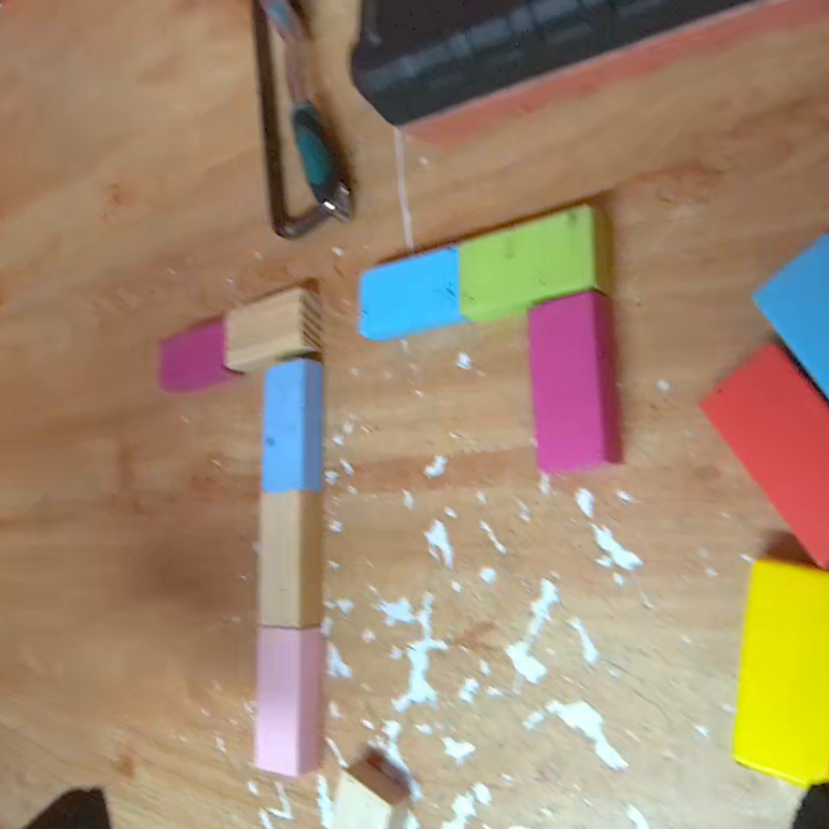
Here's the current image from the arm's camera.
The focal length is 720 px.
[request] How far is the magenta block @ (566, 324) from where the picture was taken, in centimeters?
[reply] Depth: 27.1 centimeters.
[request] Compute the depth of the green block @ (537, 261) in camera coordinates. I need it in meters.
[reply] 0.282 meters, roughly.
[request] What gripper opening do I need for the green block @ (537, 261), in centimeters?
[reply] Best guess: 3.2 centimeters.
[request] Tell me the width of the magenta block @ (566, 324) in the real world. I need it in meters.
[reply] I'd estimate 0.031 meters.
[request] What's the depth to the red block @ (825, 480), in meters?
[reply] 0.213 meters, roughly.
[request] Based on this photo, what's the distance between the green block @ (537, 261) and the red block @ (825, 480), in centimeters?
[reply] Straight line: 12.7 centimeters.
